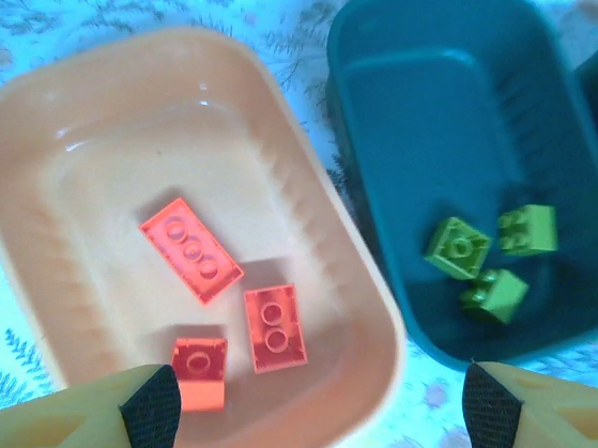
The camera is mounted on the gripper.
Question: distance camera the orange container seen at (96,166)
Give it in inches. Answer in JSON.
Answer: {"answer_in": 10.8}

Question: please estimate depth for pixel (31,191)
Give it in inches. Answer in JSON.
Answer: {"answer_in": 9.9}

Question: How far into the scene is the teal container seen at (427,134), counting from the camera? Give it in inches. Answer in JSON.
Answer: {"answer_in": 12.5}

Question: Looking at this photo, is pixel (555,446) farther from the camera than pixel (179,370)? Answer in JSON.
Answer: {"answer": false}

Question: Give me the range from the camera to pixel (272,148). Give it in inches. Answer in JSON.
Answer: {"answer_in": 10.4}

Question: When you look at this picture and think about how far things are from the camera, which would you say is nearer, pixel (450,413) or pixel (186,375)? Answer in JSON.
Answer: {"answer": "pixel (186,375)"}

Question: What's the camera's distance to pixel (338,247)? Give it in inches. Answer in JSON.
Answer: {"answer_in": 9.5}

